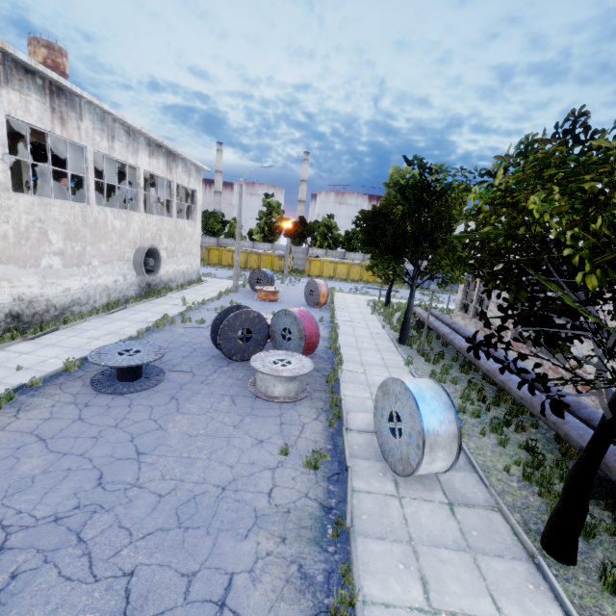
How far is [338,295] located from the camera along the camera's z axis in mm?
29406

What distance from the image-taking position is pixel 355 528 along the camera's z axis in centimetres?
544

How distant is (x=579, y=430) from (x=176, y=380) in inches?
431

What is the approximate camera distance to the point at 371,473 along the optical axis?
6.82 metres

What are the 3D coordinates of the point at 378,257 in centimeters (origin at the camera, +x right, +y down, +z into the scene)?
(321, -230, 1399)

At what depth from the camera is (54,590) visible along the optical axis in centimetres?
408

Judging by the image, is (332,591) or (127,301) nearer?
(332,591)

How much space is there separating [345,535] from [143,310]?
16235mm

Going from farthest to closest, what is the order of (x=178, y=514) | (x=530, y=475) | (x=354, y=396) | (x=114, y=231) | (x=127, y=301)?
(x=127, y=301) > (x=114, y=231) > (x=354, y=396) > (x=530, y=475) > (x=178, y=514)

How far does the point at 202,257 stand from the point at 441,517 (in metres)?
47.3

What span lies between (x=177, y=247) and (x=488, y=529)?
2441 cm

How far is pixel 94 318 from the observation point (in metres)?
15.1

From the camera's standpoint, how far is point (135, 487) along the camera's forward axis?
19.0 ft

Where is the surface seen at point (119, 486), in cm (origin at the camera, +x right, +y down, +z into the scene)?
(-353, 335, 578)

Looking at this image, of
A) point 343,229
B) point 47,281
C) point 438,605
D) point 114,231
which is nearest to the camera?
point 438,605

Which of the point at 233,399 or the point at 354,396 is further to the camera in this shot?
the point at 354,396

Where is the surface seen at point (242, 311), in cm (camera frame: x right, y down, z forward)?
(-245, 13, 1146)

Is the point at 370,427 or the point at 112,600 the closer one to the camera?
the point at 112,600

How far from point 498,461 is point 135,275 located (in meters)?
20.1

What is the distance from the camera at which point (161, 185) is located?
27.1m

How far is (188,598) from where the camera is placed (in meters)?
4.16

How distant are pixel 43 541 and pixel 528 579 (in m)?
7.55

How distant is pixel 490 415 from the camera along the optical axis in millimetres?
9930
